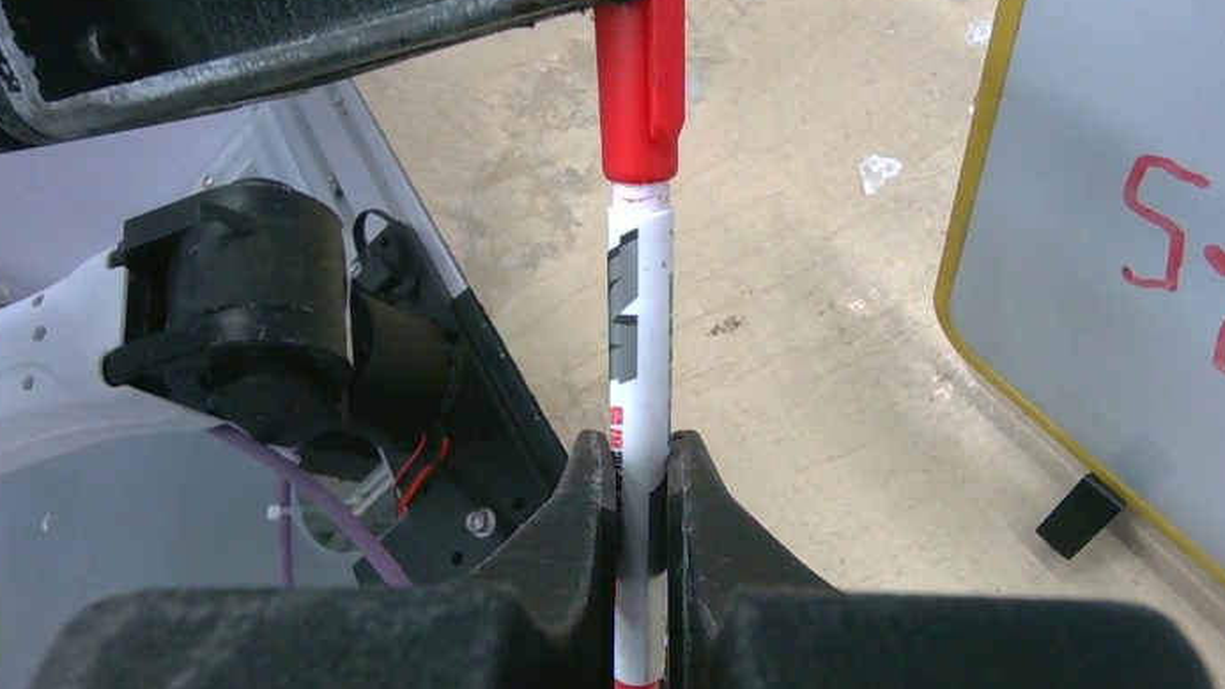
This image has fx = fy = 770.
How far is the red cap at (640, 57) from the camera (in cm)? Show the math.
Physical span ≈ 1.1 cm
Opposite edges: (597, 58), (684, 57)
Apparent span = √((684 - 597)² + (58 - 57)²) = 87 px
Distance = focal length · physical span / apparent span = 770 · 1.1 / 87 = 9.7 cm
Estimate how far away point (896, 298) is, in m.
0.293
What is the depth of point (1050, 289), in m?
0.203
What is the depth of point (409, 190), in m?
0.443
